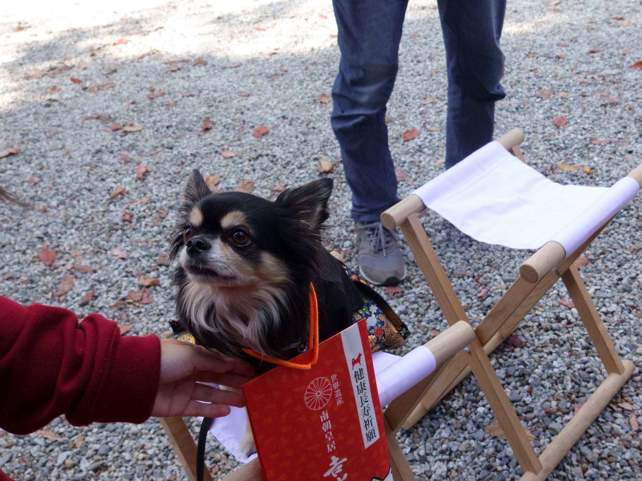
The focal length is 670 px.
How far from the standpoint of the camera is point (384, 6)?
2.29 meters

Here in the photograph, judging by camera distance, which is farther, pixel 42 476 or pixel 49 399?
pixel 42 476

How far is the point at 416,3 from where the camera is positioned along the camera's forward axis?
18.5 feet

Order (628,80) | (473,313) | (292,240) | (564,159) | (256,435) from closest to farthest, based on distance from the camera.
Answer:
(256,435) → (292,240) → (473,313) → (564,159) → (628,80)

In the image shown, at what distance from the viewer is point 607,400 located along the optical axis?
2.10 metres

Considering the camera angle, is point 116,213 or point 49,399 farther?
point 116,213

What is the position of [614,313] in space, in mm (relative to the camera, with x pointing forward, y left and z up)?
(2474, -1111, -276)

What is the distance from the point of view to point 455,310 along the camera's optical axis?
1967mm

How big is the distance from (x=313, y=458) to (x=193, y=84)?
390 cm

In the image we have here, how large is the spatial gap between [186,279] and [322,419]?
1.89ft

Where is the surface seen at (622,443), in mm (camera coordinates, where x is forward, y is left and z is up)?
(1995, -916, -614)

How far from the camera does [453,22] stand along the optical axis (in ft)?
8.20

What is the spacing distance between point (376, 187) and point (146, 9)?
434cm

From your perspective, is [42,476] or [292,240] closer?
[292,240]

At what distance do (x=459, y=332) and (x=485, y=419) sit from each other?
884 millimetres

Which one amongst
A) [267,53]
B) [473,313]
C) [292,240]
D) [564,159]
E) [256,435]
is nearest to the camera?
[256,435]

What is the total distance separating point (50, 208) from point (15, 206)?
234mm

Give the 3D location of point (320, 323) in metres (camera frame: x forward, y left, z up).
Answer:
(1.64, 0.00, -0.20)

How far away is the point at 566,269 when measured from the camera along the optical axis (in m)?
2.03

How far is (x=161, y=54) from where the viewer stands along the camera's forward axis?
533 cm

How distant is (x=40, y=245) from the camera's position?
3361mm

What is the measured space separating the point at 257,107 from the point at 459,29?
6.87ft

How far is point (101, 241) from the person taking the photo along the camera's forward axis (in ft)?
10.9
